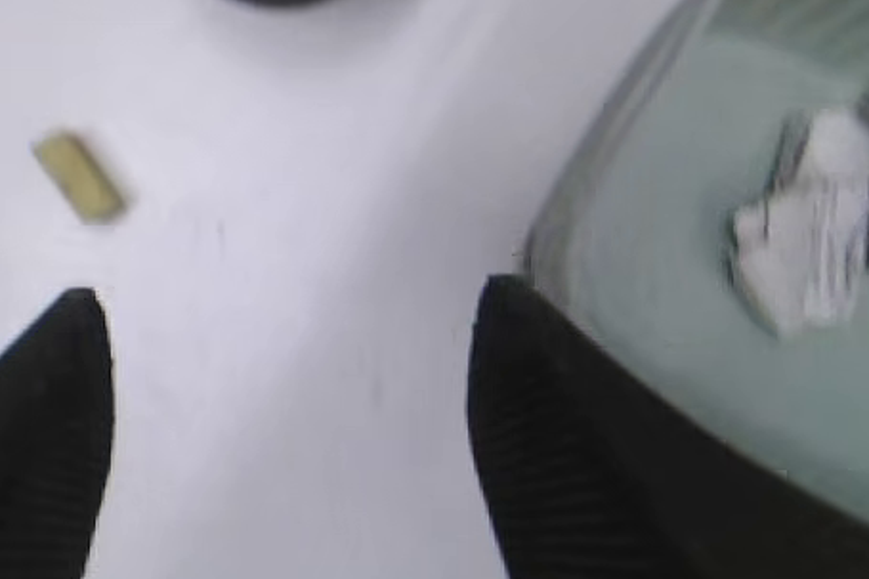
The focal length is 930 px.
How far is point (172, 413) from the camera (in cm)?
31.2
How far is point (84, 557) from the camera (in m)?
0.111
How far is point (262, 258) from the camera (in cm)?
31.3
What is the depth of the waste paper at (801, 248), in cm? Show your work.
Physical size ≈ 7.5 cm
Edges: (776, 331), (846, 109)
Apparent size = √((846 − 776)² + (331 − 109)²) = 233 px
Distance = focal length × physical size / apparent size = 930 × 7.5 / 233 = 29.9 cm
